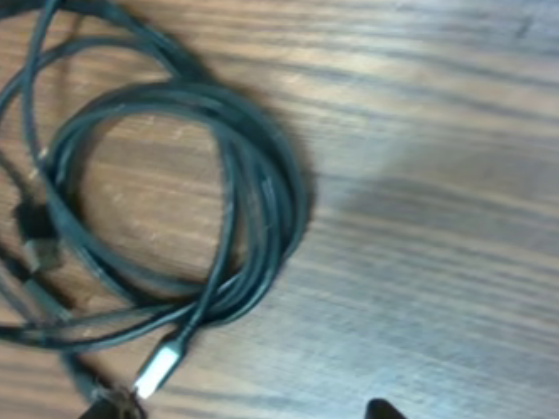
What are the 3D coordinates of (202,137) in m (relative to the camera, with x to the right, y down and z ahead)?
(-0.028, -0.026, 0.199)

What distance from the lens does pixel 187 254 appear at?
213 millimetres

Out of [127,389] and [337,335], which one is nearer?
[337,335]

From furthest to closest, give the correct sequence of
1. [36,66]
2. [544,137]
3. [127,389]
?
[127,389]
[36,66]
[544,137]

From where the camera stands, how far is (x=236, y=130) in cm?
18.4

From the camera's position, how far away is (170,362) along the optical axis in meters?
0.22

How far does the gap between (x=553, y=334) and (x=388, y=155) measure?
78 millimetres

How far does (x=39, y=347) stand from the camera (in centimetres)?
24.9

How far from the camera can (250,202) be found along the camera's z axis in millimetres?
196

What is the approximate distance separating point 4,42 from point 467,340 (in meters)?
0.21

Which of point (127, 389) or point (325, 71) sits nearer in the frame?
point (325, 71)

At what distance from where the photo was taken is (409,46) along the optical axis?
0.17 meters

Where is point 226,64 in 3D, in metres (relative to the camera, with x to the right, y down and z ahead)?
(-0.019, -0.050, 0.190)

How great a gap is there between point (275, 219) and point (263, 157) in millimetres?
22

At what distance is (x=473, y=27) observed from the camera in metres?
0.16

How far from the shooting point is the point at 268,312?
0.678 ft

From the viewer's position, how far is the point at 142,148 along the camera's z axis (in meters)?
0.21

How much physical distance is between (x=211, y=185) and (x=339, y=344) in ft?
0.25

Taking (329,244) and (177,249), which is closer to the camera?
(329,244)

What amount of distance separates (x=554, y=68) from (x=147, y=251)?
0.509ft

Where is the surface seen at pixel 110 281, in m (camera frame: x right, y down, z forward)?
(-0.070, 0.030, 0.221)

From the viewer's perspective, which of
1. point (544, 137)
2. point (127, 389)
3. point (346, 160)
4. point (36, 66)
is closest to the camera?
point (544, 137)

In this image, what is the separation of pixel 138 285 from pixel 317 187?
0.09 m
